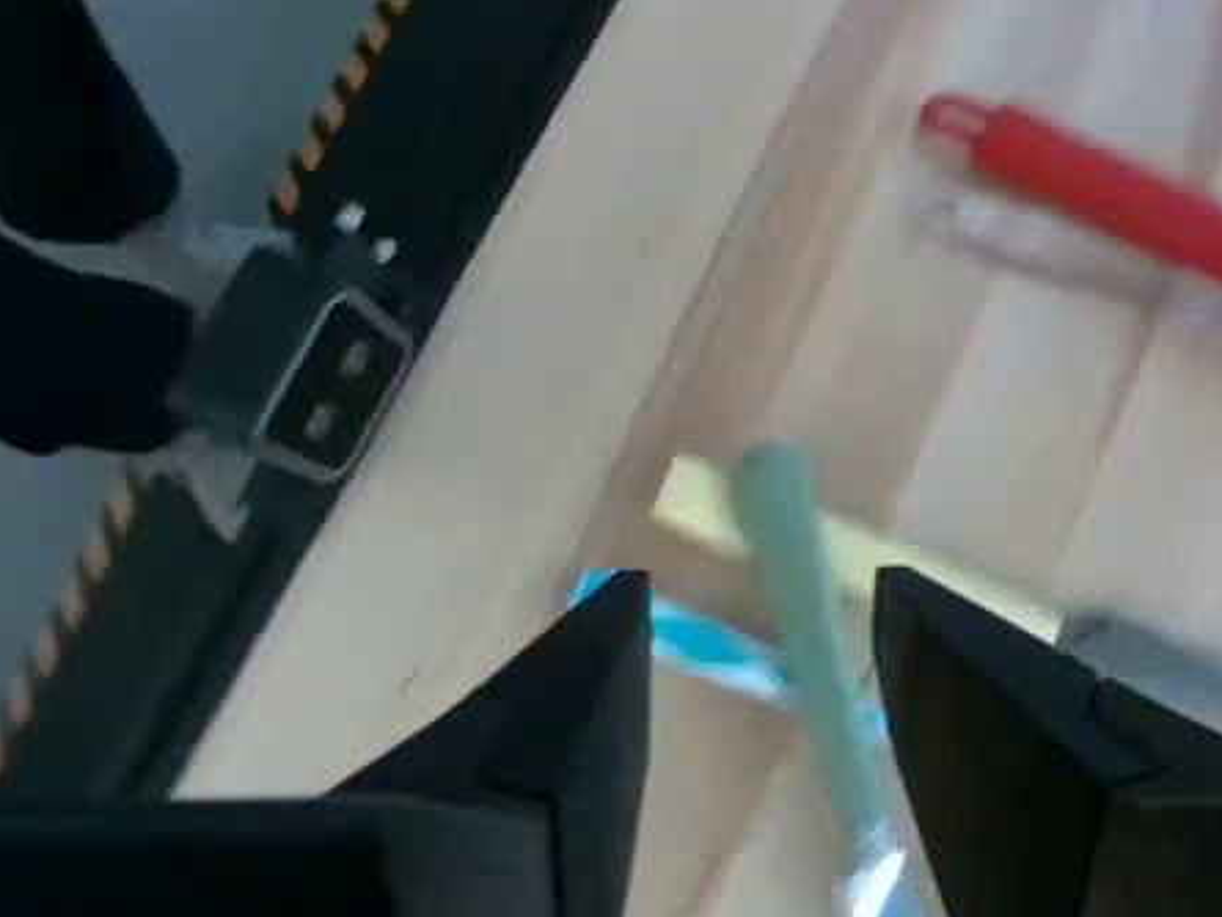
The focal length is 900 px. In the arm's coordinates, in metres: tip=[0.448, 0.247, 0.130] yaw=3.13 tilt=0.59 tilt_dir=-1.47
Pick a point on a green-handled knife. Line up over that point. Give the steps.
Green-handled knife: pixel (783, 535)
Spot straight below the gripper: (775, 644)
Gap right in the picture ≈ 0.003 m
Gap up in the picture ≈ 0.027 m
Picture right, in the arm's axes = (cos(yaw), sin(yaw)) = (cos(3.13), sin(3.13)) = (-1.000, 0.012)
Picture up, in the arm's axes = (-sin(yaw), cos(yaw)) = (-0.012, -1.000)
Move = gap right * picture right + gap up * picture up = 0.003 * (-1.000, 0.012) + 0.027 * (-0.012, -1.000) = (-0.003, -0.027) m
New position = tip + move = (0.448, 0.247) + (-0.003, -0.027) = (0.445, 0.220) m
Length of the move = sqrt((-0.003)^2 + (-0.027)^2) = 0.027 m
Lined up before moving (within 0.02 m)? 0.027 >= 0.02, so no
